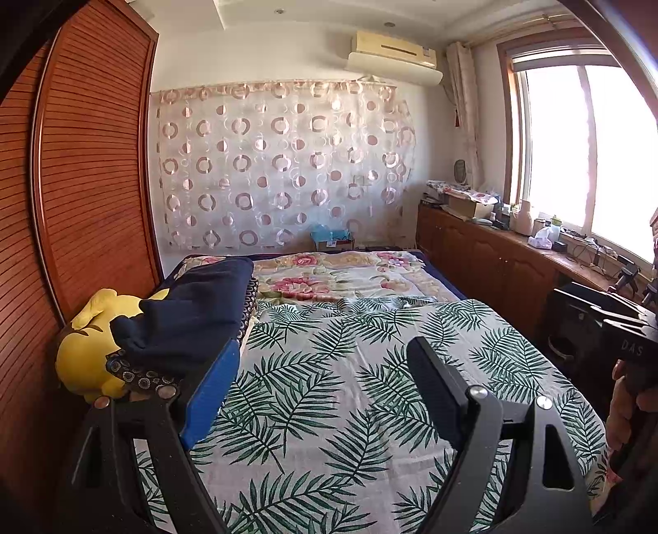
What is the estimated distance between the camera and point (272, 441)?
0.24m

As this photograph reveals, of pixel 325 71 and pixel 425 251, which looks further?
pixel 425 251

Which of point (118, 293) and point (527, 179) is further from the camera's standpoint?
point (527, 179)

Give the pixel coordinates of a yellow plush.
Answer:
(82,353)

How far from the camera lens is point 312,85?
1.59m

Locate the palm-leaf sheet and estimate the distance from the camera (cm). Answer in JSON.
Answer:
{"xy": [329, 390], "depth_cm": 31.3}

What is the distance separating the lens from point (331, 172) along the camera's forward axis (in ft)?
6.28

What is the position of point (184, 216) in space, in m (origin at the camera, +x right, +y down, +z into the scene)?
(-1.141, -0.488, 1.828)

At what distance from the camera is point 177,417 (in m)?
0.06

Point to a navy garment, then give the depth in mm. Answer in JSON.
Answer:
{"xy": [193, 316], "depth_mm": 277}

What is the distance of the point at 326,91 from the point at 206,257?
155.1 cm

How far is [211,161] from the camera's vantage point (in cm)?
169.8

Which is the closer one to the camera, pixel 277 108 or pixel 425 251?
pixel 277 108

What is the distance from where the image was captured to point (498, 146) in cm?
146.1

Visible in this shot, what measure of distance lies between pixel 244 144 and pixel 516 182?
212.6 centimetres

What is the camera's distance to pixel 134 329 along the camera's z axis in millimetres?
227

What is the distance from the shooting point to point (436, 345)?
38.7 centimetres

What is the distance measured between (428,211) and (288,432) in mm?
2127

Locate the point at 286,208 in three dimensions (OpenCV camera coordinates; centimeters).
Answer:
(-29.8, -54.3, 196.8)

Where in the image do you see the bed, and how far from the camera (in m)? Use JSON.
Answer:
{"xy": [449, 291], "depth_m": 1.124}

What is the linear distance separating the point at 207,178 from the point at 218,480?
201.2cm
